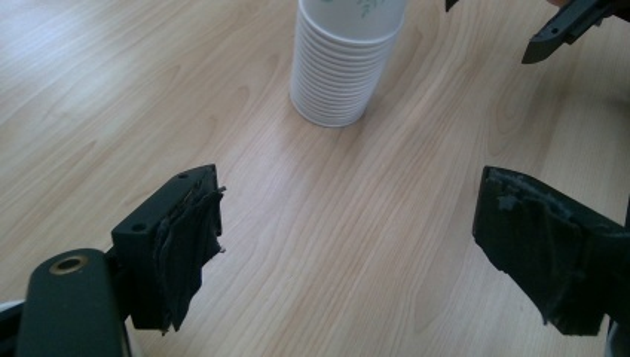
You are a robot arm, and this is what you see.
Seen from the camera, of the surface at (486,122) and the surface at (284,274) the further one is the surface at (486,122).
The distance separating the surface at (284,274) and the surface at (590,225) is roughly 192 mm.
The real-world distance between the surface at (522,118) and the surface at (525,119) is approximately 3 mm.
Measured point to point, the surface at (17,223) and the surface at (486,122) are 392 mm apart.
By my estimate, the surface at (236,244) is 234 mm from the camera.
The surface at (525,119) has a depth from the camera of 318 mm.
From where the picture was taken, the surface at (17,223) is about 222 mm away.
Ranking the surface at (590,225) and the surface at (522,118) by depth, the farther comes out as the surface at (522,118).
